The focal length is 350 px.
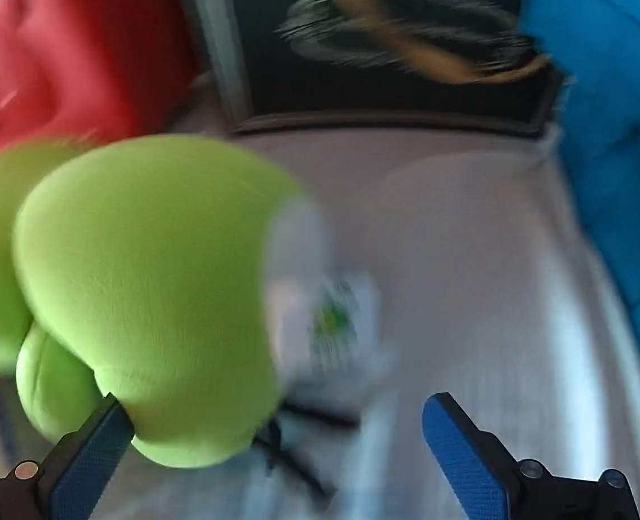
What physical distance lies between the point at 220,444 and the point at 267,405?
2.1 centimetres

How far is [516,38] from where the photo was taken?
17.7cm

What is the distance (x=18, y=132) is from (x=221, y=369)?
10.31 inches

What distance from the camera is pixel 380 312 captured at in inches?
6.83

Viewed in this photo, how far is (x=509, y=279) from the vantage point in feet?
0.60

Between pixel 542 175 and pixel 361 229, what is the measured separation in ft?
0.52

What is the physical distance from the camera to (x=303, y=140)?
0.803 ft

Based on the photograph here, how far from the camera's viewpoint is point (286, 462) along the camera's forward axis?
0.14 meters

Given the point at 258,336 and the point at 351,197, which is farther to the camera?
the point at 351,197

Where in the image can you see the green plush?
(139, 290)

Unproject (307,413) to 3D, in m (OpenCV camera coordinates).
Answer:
(-0.005, 0.069, 0.146)

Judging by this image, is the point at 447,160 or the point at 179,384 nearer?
the point at 179,384

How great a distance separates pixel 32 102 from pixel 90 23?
0.254ft

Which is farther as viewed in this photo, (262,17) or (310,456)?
(262,17)

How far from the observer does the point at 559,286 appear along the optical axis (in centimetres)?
17.5

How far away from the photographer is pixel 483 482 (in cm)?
6.6

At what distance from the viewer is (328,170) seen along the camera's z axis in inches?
8.91

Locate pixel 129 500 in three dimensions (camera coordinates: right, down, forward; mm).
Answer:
(-90, 116, 120)
